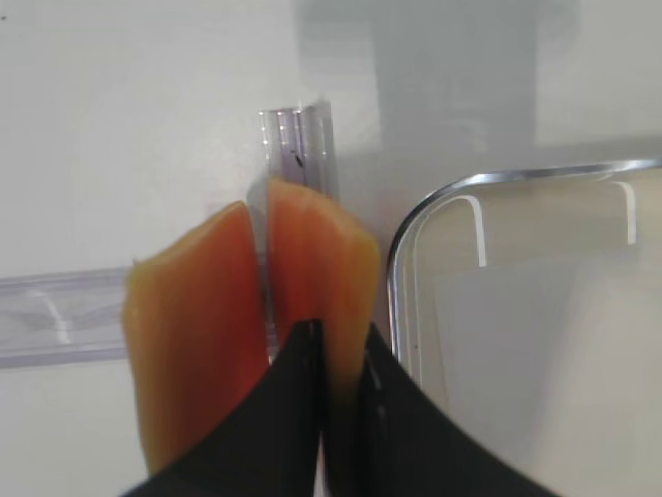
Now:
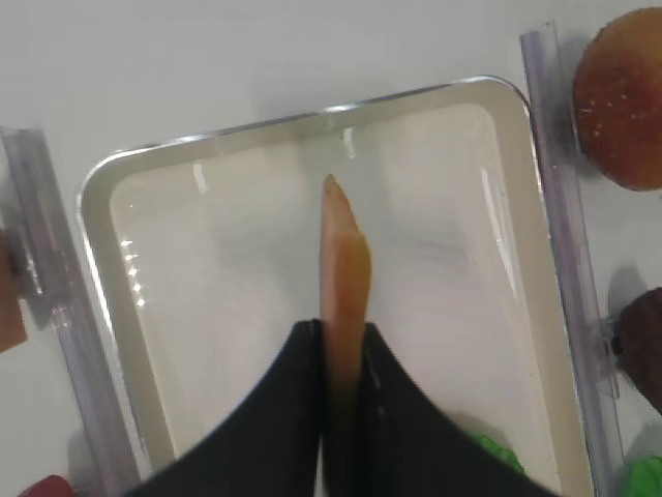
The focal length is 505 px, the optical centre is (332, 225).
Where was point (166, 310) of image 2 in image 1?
[459, 397]
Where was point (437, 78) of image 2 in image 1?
out of view
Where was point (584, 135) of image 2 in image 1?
out of view
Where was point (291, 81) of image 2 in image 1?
out of view
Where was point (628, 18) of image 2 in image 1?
out of view
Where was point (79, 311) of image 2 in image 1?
hidden
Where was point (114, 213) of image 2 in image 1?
[418, 250]
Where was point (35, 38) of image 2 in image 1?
out of view
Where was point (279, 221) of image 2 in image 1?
out of view
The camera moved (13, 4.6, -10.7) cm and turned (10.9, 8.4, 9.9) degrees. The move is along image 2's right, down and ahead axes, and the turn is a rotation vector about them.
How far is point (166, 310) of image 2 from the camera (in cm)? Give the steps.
In image 1: (459, 397)
Lens distortion: small
Without the rotation = (459, 397) rotated by (-10.9, -8.4, -9.9) degrees = (427, 485)
Disparity in x = 427 − 166 = 261 px
Pixels from centre = 427 − 332 = 95 px
Depth = (focal length × move right − pixels from centre × move ahead) ÷ disparity = (505 × 13 − 95 × (-10.7)) ÷ 261 = (6565 − (-1016.5)) ÷ 261 = 7581.5 ÷ 261 = 29.0 cm
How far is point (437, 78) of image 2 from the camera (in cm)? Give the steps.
In image 1: out of view, so can't triangulate
Depth by eye ≈ 30.5 cm
